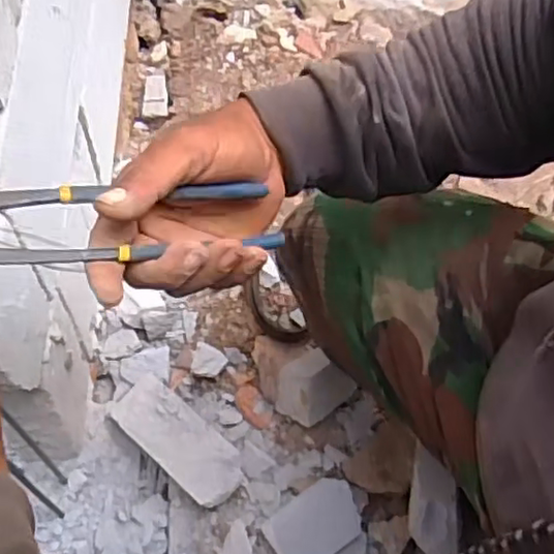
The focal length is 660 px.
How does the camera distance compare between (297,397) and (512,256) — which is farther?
(297,397)

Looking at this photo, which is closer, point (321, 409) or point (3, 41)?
point (3, 41)

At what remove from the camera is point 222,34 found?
124.6cm

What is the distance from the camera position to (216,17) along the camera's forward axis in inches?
50.48

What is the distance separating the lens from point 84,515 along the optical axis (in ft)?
2.548

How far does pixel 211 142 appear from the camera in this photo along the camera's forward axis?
391mm

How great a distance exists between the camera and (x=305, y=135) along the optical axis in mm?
439

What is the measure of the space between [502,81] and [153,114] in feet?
2.876

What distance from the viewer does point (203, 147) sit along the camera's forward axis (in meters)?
0.388

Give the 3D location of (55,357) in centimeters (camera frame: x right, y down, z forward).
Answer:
(-24.9, 9.0, 72.3)

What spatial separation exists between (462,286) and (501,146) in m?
0.125

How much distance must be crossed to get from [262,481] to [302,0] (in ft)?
3.026

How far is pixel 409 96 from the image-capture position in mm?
437

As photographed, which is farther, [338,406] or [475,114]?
[338,406]

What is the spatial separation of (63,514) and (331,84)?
0.610 m

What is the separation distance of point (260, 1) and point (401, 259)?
910 millimetres

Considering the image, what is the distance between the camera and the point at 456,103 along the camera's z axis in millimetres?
442

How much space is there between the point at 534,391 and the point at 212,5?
3.735ft

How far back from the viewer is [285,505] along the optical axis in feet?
2.439

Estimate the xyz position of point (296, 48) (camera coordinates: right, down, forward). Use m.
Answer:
(0.032, -0.409, 1.233)

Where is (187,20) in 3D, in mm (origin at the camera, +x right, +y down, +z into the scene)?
(-176, -495, 1321)

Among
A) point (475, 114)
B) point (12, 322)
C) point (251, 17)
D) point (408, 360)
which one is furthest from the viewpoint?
point (251, 17)

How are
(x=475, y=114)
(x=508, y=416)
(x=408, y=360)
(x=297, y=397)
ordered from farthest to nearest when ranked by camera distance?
(x=297, y=397)
(x=408, y=360)
(x=475, y=114)
(x=508, y=416)
